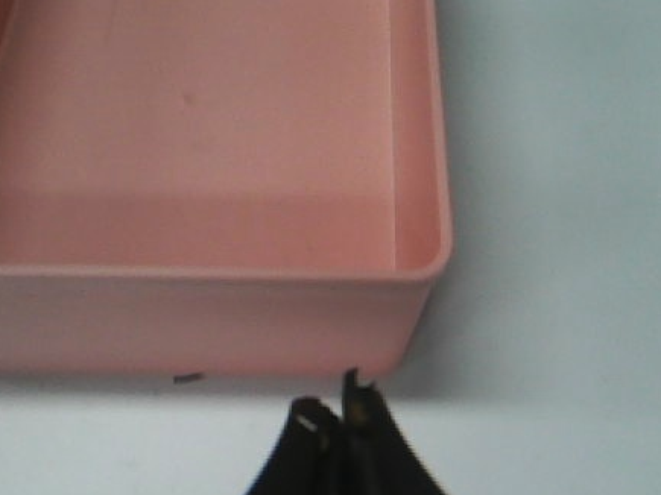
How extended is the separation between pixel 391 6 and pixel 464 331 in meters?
0.20

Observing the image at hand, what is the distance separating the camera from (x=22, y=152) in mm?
384

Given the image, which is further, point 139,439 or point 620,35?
point 620,35

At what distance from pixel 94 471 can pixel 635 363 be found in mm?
234

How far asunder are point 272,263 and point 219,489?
0.341ft

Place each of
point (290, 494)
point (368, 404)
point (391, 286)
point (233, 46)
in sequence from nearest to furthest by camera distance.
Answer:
point (290, 494) → point (368, 404) → point (391, 286) → point (233, 46)

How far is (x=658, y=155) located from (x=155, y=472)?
28.9 centimetres

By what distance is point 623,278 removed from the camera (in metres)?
0.35

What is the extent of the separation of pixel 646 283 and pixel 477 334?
8.5cm

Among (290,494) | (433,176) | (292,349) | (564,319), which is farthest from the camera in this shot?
(564,319)

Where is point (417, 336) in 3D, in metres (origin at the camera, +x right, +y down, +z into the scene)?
(0.039, 0.040, 0.336)

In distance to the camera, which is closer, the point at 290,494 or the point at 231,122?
the point at 290,494

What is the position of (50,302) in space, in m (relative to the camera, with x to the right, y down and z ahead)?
(-0.095, 0.019, 0.254)

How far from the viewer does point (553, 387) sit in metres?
0.32

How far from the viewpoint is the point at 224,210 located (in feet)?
1.20

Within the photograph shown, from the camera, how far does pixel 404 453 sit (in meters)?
0.09

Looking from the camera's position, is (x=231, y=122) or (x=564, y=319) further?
(x=231, y=122)

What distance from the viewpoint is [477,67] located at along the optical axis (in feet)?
1.38

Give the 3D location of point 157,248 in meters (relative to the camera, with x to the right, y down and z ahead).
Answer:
(-0.082, 0.000, 0.354)

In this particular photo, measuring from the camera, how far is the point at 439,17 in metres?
0.44

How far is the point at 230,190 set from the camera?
373 millimetres

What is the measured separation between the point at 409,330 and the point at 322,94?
174 millimetres

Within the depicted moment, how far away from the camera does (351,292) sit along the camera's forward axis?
0.24 meters
